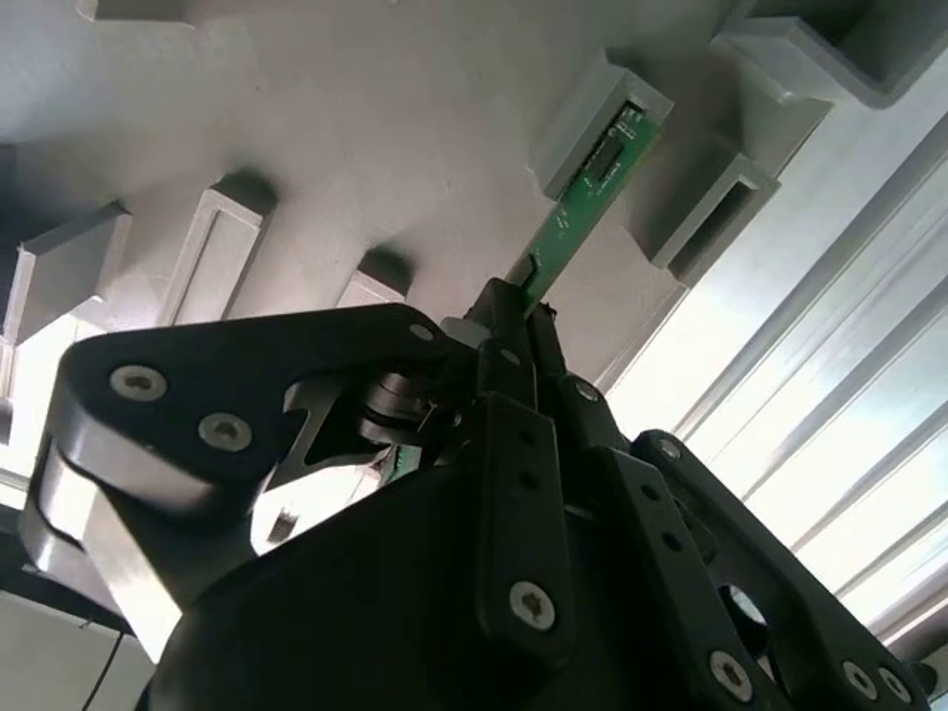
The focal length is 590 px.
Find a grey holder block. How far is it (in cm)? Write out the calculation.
Position in the image: (608, 85)
Opposite edges: (549, 195), (638, 77)
Size in pixels = √((638 − 549)² + (195 − 77)²) = 148 px
True size ≈ 3.5 cm
Distance = focal length × true size ÷ size in pixels = 590 × 3.5 ÷ 148 = 14.0 cm
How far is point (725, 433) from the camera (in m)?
0.223
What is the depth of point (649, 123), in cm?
14.0
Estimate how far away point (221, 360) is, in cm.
8.5
